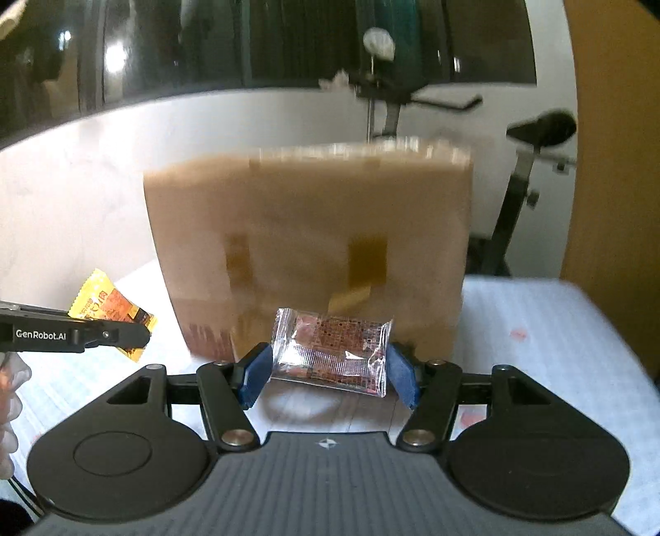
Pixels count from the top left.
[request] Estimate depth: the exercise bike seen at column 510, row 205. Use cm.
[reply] 80.8
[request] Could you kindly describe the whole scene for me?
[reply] In the foreground, a dark gripper with blue tips reaches toward a shiny clear packet on a pale, patterned surface, while another gripper labelled GenRobot.AI holds a yellow packet on the left. A large brown package patched with tape stands just behind the clear packet. Farther back are an exercise bike, a pale wall with dark windows above it, and a brown panel on the right.
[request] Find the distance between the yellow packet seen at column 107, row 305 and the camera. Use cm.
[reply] 18.3
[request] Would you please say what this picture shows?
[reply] A black gripper with blue tips is positioned at a clear packet of reddish-brown food, with a large brown paper-like package behind it and a second gripper holding a yellow packet at the left.
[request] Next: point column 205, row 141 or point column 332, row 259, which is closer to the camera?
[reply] point column 332, row 259
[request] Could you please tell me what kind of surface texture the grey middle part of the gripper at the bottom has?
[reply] It has a ribbed texture with narrow parallel ridges.
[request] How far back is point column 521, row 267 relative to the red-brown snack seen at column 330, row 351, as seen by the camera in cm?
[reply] 91.8
